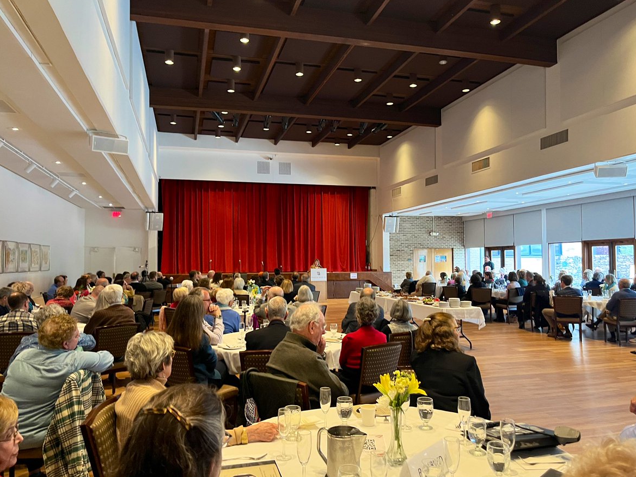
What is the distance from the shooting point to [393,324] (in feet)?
18.2

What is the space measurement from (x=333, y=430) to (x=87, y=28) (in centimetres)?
429

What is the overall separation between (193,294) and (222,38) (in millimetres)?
6392

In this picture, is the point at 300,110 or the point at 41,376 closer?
the point at 41,376

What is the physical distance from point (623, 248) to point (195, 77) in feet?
41.3

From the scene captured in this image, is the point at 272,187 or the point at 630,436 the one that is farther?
the point at 272,187

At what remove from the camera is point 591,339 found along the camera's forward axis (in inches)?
379

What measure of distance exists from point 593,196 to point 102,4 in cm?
1442

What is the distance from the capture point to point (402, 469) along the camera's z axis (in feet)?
5.08

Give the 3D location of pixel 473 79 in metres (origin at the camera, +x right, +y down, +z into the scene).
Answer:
(3.55, -3.62, 11.20)

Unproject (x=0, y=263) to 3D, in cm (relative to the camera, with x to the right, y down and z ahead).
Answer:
(-661, 53, 1019)

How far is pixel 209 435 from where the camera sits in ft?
3.51

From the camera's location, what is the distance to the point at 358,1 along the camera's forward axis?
7.66 metres

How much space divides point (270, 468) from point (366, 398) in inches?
102

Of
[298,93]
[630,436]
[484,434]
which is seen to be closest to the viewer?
[484,434]

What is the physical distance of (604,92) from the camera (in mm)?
8118

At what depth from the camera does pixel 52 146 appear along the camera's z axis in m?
8.26

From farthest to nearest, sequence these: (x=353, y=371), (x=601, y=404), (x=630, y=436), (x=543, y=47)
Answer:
(x=543, y=47)
(x=601, y=404)
(x=353, y=371)
(x=630, y=436)

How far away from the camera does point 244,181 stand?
17381mm

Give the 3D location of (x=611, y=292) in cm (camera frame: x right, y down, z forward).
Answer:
(623, 115, 1038)

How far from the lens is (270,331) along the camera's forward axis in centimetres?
443

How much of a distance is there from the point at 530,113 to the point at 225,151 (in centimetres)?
1041
